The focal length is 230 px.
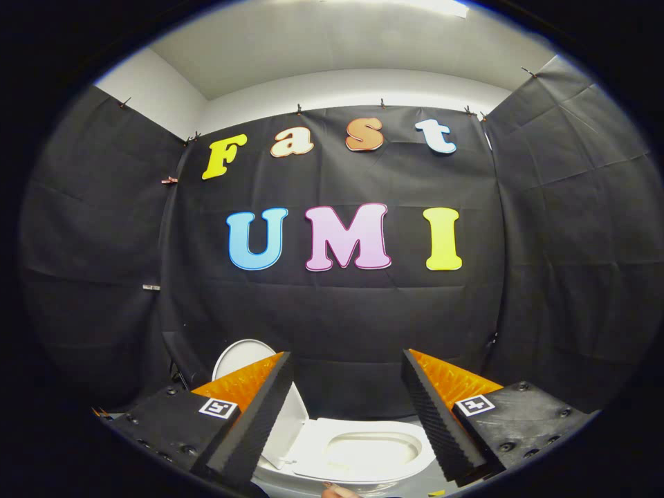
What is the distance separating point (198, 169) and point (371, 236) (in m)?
1.268

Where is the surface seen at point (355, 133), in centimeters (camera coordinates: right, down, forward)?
(11.5, -71.9, 108.0)

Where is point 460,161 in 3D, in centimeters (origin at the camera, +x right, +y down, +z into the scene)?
(64.5, -52.5, 94.4)

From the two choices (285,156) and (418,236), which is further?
(285,156)

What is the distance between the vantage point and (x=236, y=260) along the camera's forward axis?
1.033m

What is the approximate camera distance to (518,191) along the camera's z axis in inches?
30.04

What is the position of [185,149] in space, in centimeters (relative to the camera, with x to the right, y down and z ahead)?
(-123.7, -95.7, 141.5)

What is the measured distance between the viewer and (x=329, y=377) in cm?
82.9

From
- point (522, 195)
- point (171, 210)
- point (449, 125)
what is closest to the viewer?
point (522, 195)

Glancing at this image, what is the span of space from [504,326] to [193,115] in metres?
2.929

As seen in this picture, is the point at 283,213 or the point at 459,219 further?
the point at 283,213

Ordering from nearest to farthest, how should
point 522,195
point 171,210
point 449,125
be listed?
point 522,195
point 449,125
point 171,210

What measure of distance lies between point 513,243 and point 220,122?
216.5 cm

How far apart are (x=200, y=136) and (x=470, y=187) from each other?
1.901 meters

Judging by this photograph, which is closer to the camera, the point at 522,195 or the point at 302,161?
the point at 522,195

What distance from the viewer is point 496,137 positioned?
33.78 inches

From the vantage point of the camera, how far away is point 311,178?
105.8 centimetres

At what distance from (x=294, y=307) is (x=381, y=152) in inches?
36.94

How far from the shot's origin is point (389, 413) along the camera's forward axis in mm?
749

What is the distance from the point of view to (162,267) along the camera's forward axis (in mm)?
1125

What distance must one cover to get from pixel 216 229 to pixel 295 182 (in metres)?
0.506

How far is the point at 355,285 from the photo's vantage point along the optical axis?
0.903 meters

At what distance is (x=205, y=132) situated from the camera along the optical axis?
141.4 centimetres
